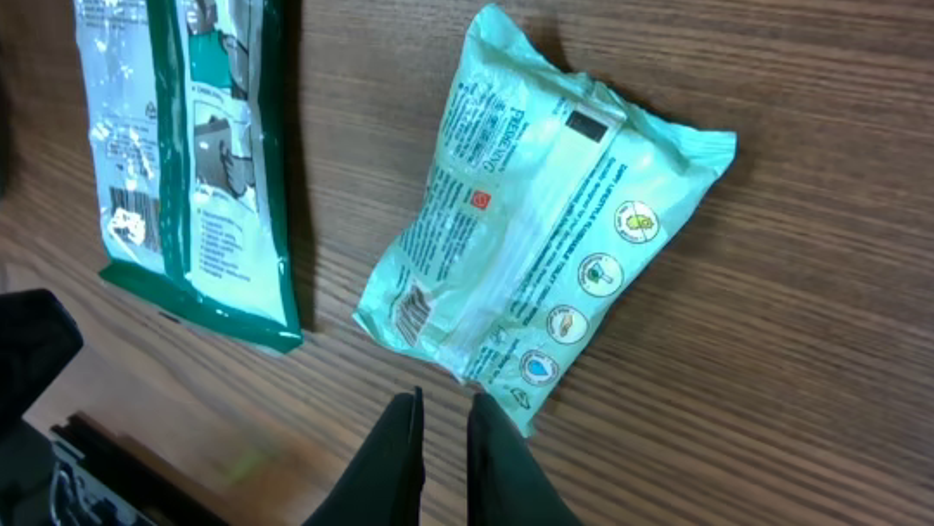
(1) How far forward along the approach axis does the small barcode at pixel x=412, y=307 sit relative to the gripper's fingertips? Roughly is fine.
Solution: About 10 cm
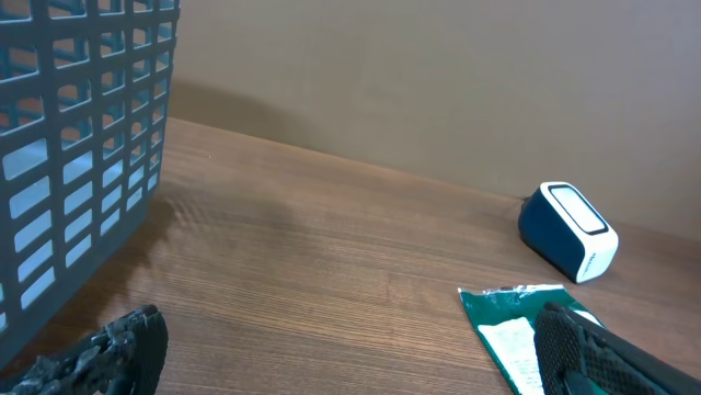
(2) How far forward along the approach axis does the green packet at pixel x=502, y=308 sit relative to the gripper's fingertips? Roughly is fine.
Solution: About 21 cm
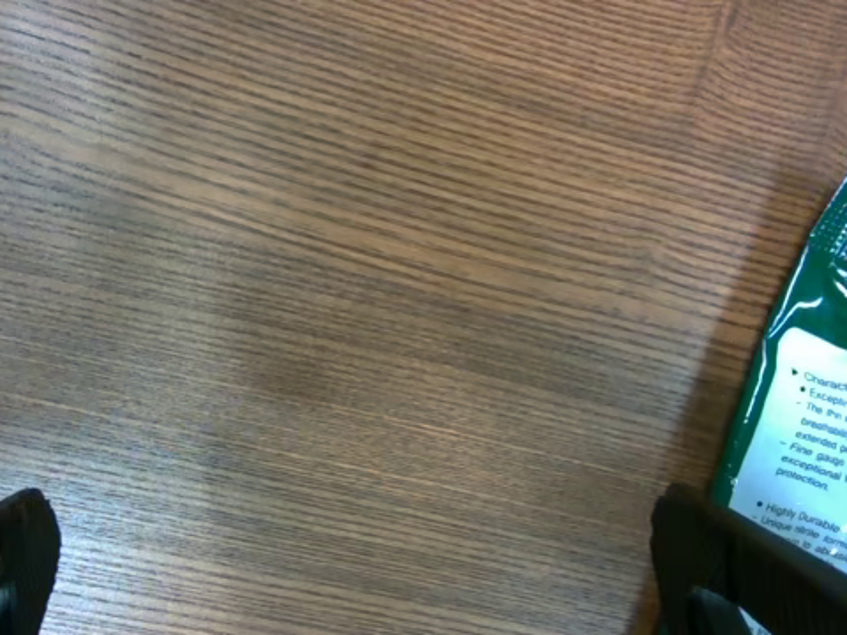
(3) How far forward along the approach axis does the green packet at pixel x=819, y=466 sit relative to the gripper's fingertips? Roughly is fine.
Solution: About 5 cm
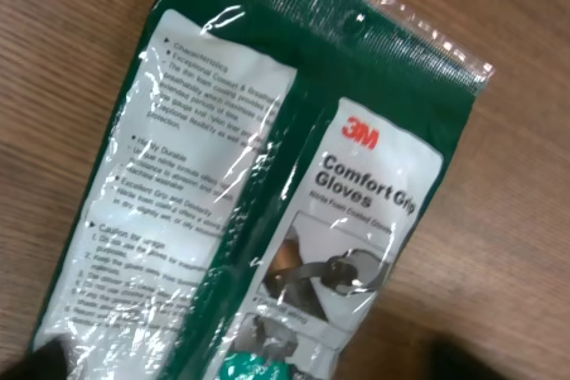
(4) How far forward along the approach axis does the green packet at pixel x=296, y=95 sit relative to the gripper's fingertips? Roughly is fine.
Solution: About 8 cm
